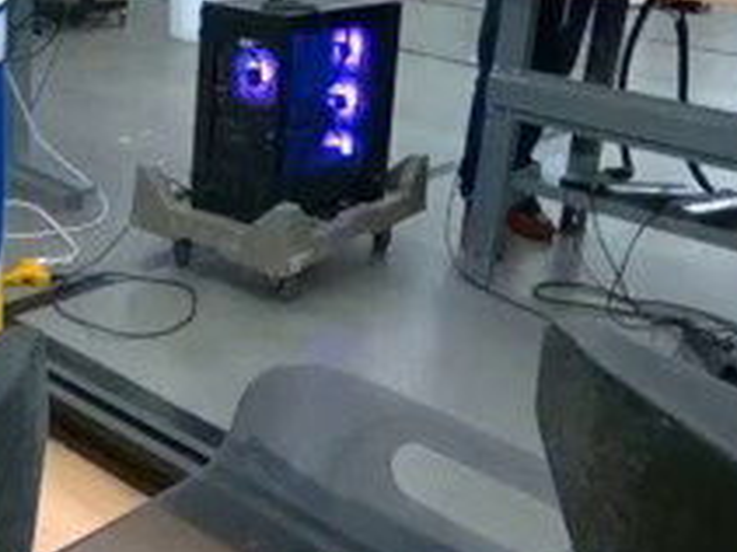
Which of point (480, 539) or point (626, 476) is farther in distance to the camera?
point (480, 539)

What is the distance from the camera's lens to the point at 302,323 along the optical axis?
249.7 centimetres

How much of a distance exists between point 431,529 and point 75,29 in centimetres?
461.2

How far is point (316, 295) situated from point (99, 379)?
7.131ft

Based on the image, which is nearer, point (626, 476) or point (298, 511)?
point (626, 476)

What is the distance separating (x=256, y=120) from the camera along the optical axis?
2352 millimetres

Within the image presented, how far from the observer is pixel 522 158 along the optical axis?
2.821 meters

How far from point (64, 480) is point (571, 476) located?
352mm

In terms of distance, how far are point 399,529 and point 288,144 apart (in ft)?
6.691

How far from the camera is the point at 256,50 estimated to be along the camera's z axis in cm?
228.8

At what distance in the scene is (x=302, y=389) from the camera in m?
0.366

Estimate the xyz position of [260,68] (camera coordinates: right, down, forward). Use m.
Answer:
(-0.222, -0.423, 2.297)

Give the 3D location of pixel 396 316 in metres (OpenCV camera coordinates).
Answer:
(0.052, 0.084, 2.571)

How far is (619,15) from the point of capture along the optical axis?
2.501 metres

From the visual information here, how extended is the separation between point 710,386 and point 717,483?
14 mm

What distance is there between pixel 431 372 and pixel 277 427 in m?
2.006

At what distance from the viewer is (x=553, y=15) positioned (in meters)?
2.489

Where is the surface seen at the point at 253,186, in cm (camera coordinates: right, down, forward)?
(-24.8, -19.0, 241.6)

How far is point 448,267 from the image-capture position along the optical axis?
2861 mm

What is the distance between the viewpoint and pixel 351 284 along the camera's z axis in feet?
8.875

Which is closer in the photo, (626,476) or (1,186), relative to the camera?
(626,476)
